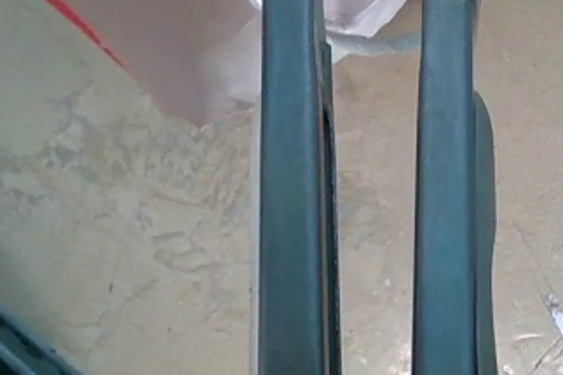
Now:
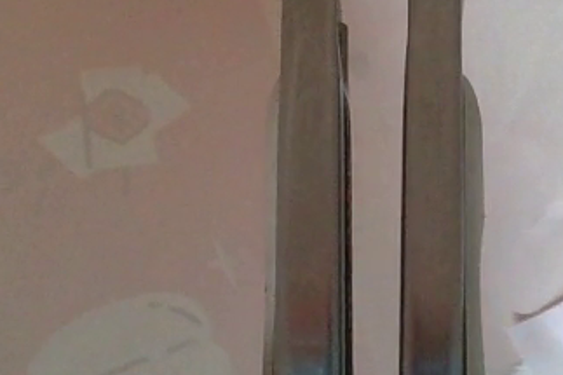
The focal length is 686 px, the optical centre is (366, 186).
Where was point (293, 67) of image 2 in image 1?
moved
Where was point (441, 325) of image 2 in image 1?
moved
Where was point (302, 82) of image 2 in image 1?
moved
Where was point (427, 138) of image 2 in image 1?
moved
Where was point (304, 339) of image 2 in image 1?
moved
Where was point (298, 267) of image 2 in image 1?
moved
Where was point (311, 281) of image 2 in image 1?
moved
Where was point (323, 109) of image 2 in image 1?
moved
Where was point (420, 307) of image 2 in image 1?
moved
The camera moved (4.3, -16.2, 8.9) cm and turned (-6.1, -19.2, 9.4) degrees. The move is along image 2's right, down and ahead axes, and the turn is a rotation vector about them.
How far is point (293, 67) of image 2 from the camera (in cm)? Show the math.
Same point in image 1: it moved, so can't triangulate
Estimated depth ≈ 7.9 cm
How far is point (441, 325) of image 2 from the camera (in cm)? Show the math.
Same point in image 1: it moved, so can't triangulate
Estimated depth ≈ 7.2 cm
